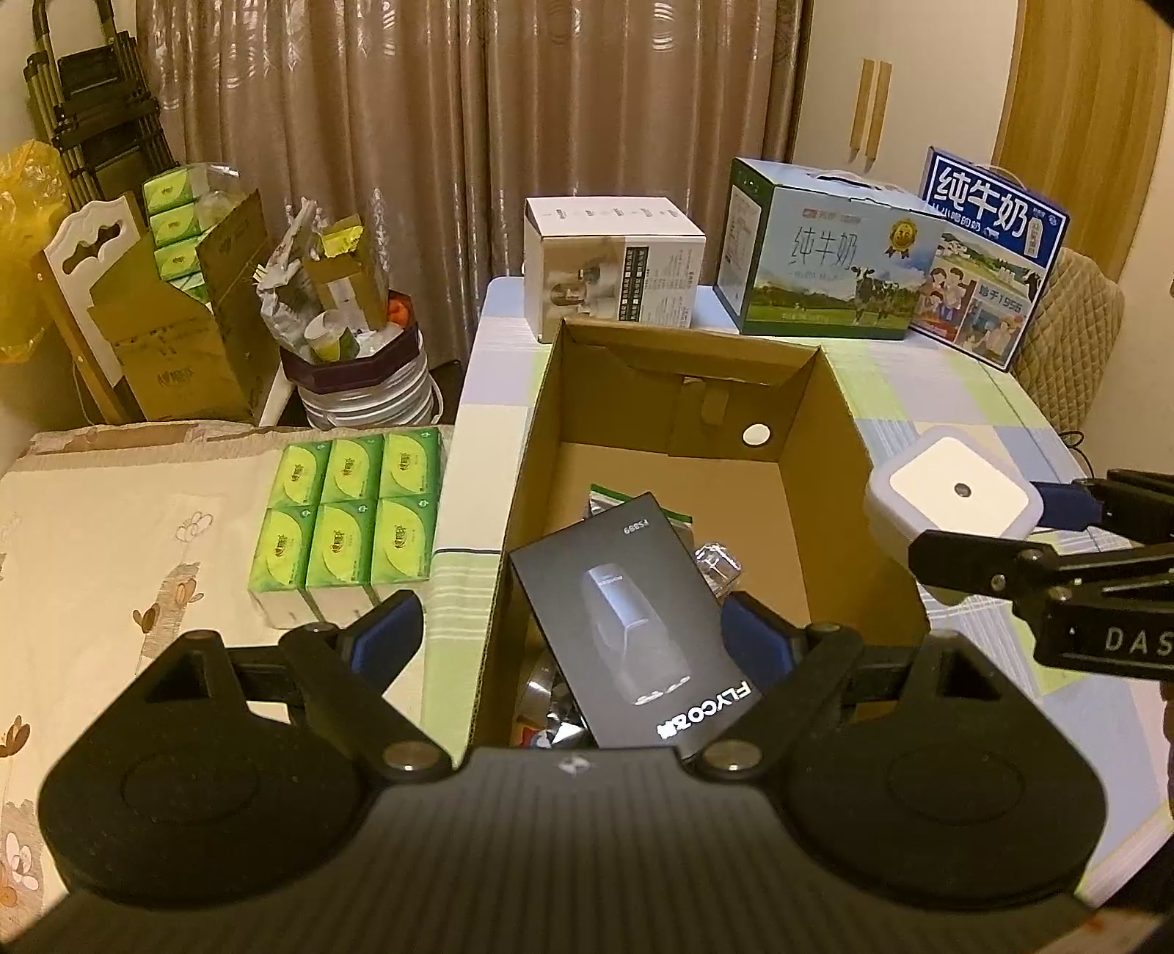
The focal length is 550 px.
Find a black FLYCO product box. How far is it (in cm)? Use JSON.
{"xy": [625, 607], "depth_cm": 24.2}
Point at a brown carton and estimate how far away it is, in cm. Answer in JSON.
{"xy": [637, 409], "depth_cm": 45.9}
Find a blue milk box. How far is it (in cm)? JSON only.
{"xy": [821, 253], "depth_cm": 57.3}
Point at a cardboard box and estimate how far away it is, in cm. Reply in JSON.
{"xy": [601, 256], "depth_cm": 54.5}
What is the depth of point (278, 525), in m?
0.64
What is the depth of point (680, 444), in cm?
47.9
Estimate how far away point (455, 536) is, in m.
0.42
